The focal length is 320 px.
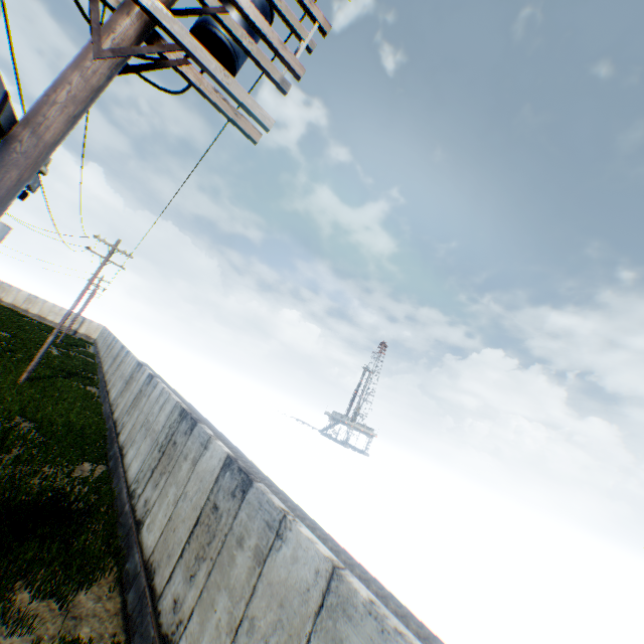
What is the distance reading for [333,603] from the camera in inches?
144

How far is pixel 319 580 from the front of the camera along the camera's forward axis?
12.9 feet

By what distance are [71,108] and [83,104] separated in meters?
0.09

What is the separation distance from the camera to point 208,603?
201 inches

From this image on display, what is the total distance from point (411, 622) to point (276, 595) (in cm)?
1125

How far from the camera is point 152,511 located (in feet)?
26.7

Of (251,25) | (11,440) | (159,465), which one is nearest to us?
(251,25)

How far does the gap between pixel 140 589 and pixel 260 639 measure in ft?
13.8

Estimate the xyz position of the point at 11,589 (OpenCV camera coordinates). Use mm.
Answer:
(-5879, 5059, 6098)

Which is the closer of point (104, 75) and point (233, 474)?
point (104, 75)

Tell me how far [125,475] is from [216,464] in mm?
6312

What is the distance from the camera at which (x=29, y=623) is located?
5727mm

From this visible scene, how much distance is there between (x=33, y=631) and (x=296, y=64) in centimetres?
936

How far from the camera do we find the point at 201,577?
554 cm

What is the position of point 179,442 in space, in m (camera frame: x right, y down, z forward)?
(-3.99, 3.37, 9.02)

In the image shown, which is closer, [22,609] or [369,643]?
[369,643]

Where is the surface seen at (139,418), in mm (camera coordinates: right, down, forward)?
(-7471, 3931, 13172)

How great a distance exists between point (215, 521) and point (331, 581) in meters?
3.11

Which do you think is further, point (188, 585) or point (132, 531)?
point (132, 531)

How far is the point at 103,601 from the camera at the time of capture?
6844mm

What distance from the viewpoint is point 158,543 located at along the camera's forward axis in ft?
23.4

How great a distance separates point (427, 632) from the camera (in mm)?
11625

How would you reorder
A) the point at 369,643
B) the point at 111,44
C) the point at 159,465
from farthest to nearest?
the point at 159,465
the point at 369,643
the point at 111,44
